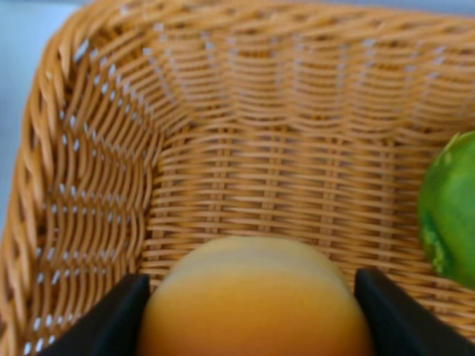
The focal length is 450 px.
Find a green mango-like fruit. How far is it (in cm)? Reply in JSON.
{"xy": [448, 211], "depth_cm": 15.3}
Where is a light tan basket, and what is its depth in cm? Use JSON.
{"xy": [223, 170], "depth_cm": 20.3}
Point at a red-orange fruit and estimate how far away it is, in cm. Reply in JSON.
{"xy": [256, 297], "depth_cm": 9.8}
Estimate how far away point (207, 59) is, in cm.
17.4
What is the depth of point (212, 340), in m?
0.094
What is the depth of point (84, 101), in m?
0.166
